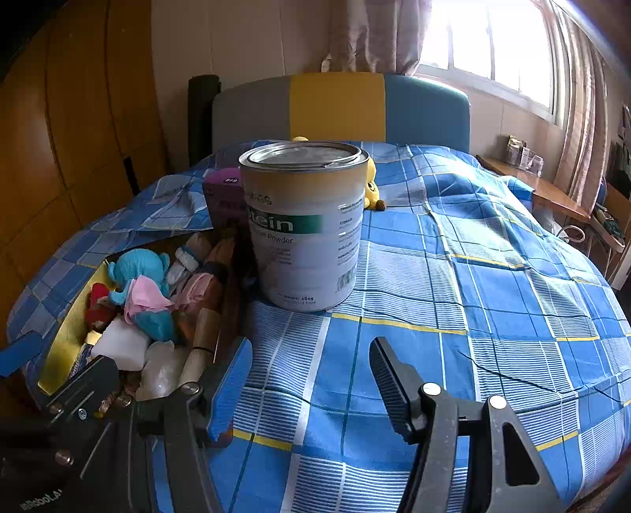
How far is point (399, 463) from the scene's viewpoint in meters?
0.141

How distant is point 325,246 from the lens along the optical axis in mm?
219

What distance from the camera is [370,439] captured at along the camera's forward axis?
162 mm

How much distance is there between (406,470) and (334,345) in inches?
5.65

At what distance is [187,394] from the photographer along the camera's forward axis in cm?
6.9

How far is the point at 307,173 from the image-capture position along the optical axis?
0.568 feet

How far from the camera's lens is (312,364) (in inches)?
8.77

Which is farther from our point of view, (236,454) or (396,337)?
(396,337)

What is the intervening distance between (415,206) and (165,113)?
1.490 metres

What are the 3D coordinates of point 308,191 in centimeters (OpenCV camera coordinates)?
(-0.1, -6.6, 18.3)

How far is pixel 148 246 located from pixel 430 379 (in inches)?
16.73

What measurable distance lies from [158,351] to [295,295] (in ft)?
0.499

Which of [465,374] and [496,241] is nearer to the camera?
[465,374]

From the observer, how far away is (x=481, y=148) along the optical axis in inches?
36.66

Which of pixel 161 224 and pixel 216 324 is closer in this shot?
pixel 216 324

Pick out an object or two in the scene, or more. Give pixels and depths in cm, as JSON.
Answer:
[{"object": "blue checked bedspread", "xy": [454, 276], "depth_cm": 30.8}, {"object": "yellow plush", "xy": [373, 186], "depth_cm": 47.0}, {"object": "protein can", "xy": [304, 225], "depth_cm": 20.2}]

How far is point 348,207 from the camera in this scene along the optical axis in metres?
0.206

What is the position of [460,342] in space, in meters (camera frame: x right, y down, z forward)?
(0.170, 0.075, 0.229)
